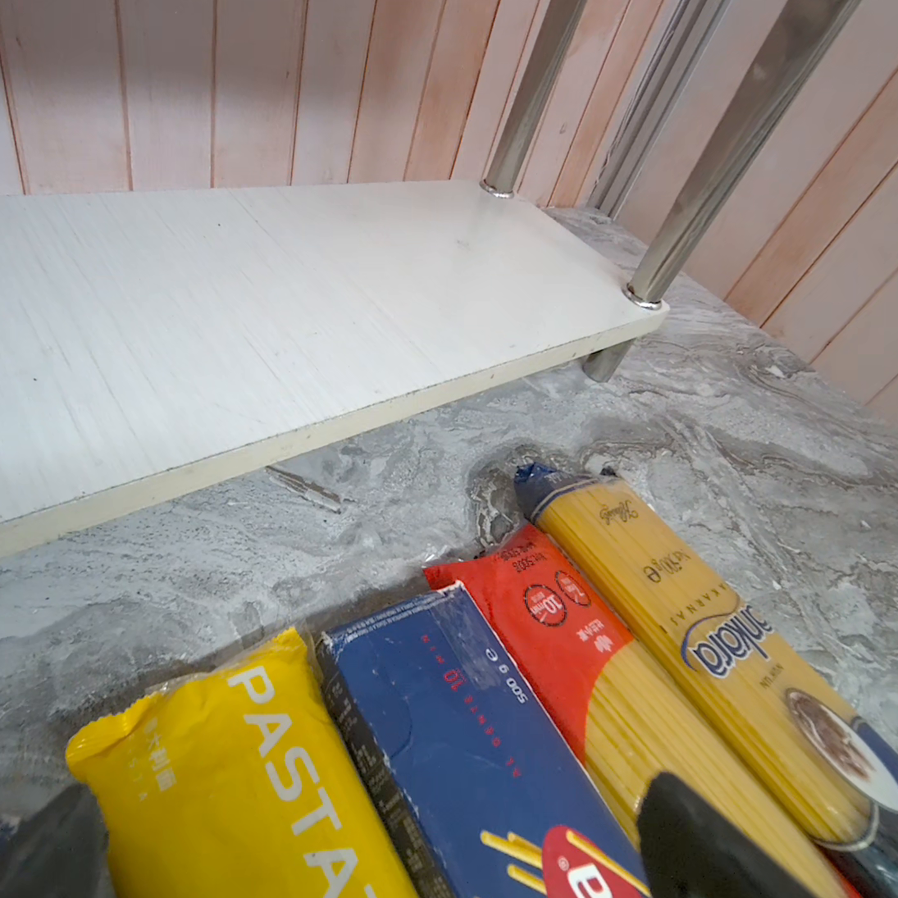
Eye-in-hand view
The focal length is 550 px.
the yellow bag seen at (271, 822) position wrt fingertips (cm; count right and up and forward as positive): -3.0, -7.5, 4.9
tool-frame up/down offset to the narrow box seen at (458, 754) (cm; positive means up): -7.4
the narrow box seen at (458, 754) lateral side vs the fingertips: right
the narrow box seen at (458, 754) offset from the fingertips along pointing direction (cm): 7.0
